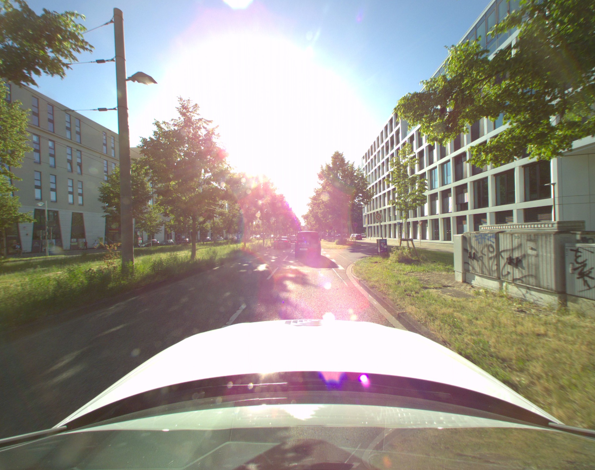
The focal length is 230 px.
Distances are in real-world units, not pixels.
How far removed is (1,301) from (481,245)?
10.8 m

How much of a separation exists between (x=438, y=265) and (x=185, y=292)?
31.2 feet

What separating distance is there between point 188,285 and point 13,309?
3.51 metres

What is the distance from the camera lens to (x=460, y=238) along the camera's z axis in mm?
6446

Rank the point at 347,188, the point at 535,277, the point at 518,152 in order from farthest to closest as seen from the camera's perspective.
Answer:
the point at 347,188
the point at 535,277
the point at 518,152

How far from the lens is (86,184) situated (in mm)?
44188

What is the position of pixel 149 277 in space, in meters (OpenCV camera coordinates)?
(-4.59, 1.30, 7.07)

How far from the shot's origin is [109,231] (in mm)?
49162

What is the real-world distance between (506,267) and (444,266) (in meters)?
4.06

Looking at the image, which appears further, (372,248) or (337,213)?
(337,213)

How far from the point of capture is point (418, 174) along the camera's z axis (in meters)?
10.6

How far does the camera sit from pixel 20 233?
33.8 meters

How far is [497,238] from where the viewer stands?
5.29 metres

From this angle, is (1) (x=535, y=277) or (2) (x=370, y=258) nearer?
(1) (x=535, y=277)

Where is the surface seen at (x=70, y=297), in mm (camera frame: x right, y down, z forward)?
(-4631, 1262, 4683)

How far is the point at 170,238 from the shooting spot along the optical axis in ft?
233

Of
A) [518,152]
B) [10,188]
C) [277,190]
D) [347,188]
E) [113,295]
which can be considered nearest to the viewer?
[518,152]

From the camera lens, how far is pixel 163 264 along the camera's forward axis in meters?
7.87

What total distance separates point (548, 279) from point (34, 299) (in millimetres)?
9832

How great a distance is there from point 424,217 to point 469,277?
30.2m

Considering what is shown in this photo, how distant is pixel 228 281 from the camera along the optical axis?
7691 mm

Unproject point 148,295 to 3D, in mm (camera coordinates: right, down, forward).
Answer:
(-3888, 1548, 5966)

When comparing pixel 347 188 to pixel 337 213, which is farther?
pixel 337 213
